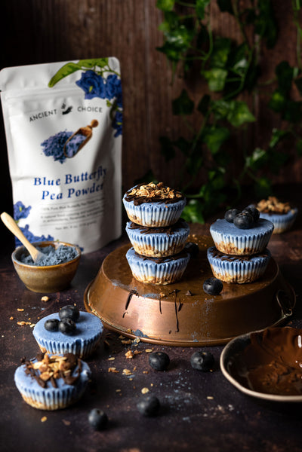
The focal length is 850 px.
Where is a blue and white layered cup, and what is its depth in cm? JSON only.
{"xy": [50, 391], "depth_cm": 75.3}
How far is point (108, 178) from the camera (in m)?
1.09
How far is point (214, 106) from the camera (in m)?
1.24
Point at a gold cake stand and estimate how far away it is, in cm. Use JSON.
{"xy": [186, 302], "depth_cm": 85.4}
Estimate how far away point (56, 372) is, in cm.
76.5
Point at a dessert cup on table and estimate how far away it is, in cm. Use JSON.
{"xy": [158, 239], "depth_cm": 87.2}
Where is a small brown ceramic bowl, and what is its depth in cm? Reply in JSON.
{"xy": [46, 272], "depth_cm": 95.0}
